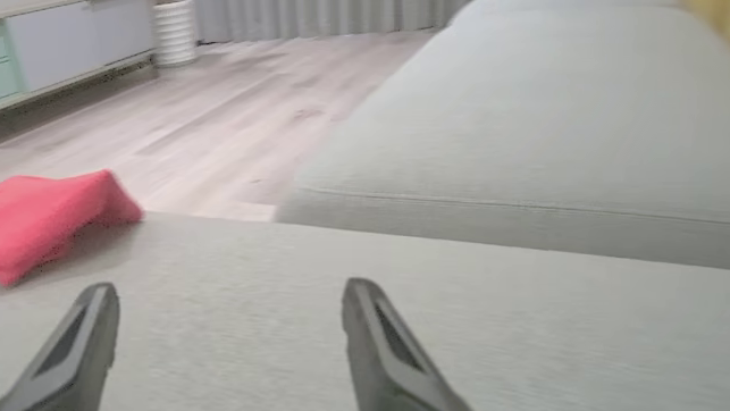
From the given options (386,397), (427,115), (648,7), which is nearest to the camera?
(386,397)

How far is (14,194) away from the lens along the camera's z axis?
0.411m

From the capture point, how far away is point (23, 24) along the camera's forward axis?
2.244 meters

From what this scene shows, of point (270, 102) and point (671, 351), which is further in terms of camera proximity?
point (270, 102)

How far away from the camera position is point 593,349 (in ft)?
0.995

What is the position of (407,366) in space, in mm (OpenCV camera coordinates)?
(6, 25, 89)

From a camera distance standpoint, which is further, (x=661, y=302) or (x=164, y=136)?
(x=164, y=136)

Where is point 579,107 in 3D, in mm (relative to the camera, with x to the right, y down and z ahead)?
(236, -109, 724)

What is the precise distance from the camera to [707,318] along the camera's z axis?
33.5cm

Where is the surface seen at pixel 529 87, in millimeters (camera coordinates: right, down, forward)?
(205, -150, 811)

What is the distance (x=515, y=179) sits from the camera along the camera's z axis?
60.4 centimetres

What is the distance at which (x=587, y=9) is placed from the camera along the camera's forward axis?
1435mm

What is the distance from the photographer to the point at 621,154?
0.617 metres

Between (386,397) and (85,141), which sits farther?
(85,141)

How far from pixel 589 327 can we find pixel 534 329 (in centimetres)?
2.8

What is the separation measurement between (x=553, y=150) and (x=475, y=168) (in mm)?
79

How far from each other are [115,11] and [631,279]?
9.932ft

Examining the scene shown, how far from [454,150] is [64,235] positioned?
0.425 meters

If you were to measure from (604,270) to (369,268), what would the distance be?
0.143 m

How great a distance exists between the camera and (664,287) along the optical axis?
14.46 inches

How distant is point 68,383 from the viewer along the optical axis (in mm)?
73

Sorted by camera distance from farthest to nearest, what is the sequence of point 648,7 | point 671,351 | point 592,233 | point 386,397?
point 648,7
point 592,233
point 671,351
point 386,397

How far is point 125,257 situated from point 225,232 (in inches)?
3.43
